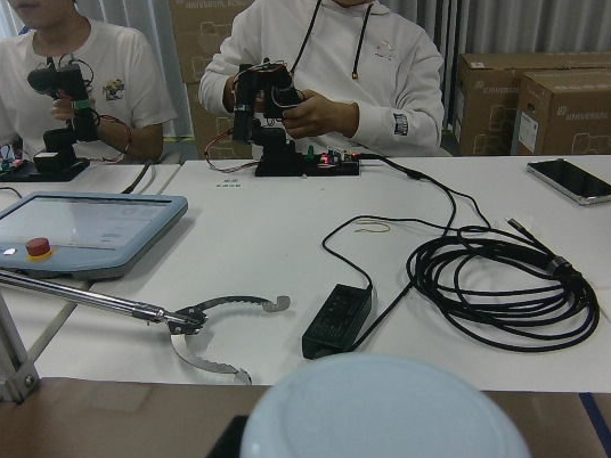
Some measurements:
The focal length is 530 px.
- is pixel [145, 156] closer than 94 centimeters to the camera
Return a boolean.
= False
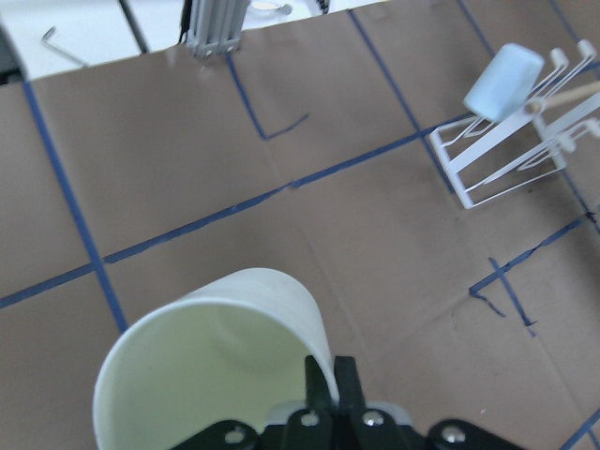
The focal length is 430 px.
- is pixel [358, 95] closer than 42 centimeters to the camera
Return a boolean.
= False
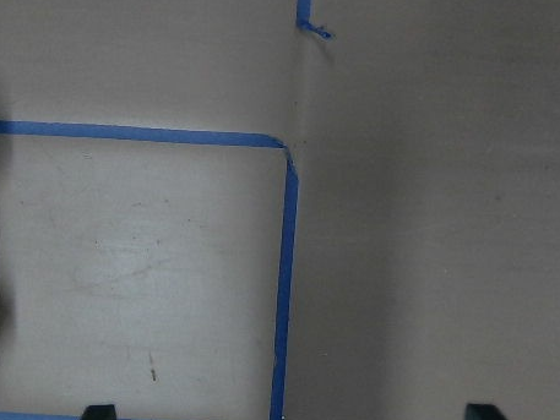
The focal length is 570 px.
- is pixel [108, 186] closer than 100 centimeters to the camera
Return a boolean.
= True
